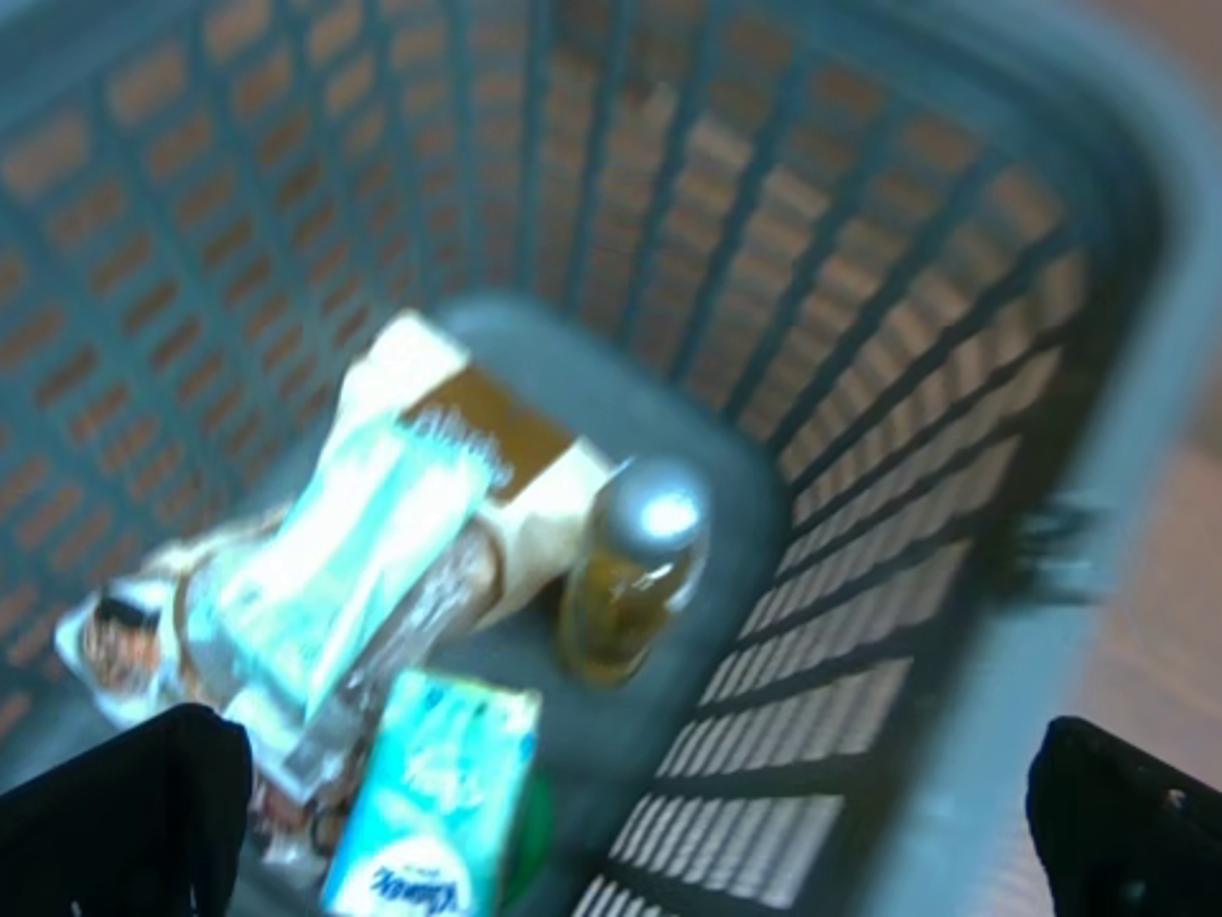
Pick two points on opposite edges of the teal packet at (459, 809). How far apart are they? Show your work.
Actual span ≈ 4.8 cm
Edges: (362, 786), (513, 822)
Apparent span = √((513 − 362)² + (822 − 786)²) = 155 px
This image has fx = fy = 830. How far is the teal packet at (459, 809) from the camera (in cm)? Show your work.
Depth = focal length × actual span ÷ apparent span = 830 × 4.8 ÷ 155 = 25.7 cm
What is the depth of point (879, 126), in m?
0.28
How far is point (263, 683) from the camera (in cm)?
33.0
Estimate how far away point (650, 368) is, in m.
0.45
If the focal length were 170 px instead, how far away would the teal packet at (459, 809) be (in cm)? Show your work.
Depth = focal length × actual span ÷ apparent span = 170 × 4.8 ÷ 155 = 5.3 cm
